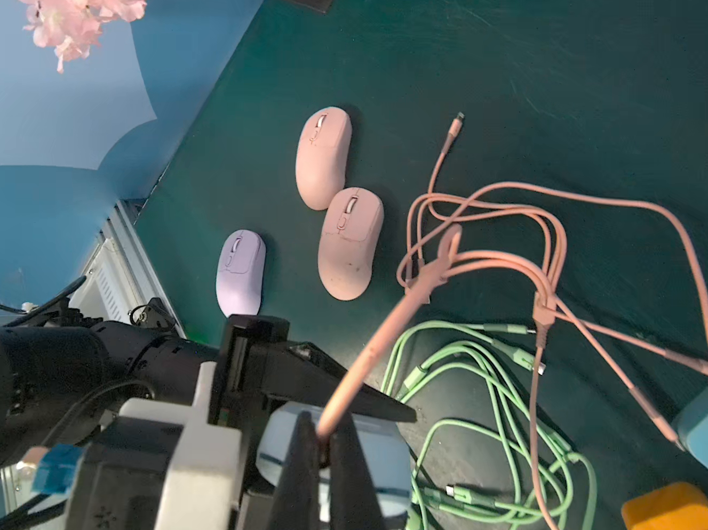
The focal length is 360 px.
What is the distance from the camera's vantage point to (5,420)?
0.126m

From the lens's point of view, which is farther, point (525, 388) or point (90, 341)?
point (525, 388)

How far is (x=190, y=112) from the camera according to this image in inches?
23.12

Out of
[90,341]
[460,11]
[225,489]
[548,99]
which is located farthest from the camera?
[460,11]

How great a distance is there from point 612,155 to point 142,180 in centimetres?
67.8

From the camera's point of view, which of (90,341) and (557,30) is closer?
(90,341)

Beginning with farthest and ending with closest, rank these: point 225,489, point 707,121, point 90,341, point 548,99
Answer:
point 548,99, point 707,121, point 90,341, point 225,489

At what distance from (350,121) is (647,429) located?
35.0 cm

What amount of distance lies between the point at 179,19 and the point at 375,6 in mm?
296

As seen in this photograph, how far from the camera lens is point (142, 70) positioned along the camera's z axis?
493 millimetres

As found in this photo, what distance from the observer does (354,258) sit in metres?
0.358

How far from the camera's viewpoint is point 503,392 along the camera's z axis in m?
0.317

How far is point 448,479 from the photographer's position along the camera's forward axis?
334 millimetres

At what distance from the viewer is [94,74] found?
456mm

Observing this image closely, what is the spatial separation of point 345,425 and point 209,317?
0.444m

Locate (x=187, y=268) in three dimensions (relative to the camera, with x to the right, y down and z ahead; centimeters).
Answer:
(-25.3, 0.3, 51.7)

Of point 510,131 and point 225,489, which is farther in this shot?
point 510,131

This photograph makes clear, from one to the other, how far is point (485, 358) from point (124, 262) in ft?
1.896

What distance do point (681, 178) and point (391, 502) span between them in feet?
0.961

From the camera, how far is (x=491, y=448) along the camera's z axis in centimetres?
32.2

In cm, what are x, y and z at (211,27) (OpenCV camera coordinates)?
(-22.4, -34.8, 51.3)

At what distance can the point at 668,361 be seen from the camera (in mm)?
279

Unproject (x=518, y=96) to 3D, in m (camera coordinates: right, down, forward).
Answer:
(0.147, -0.144, 0.334)
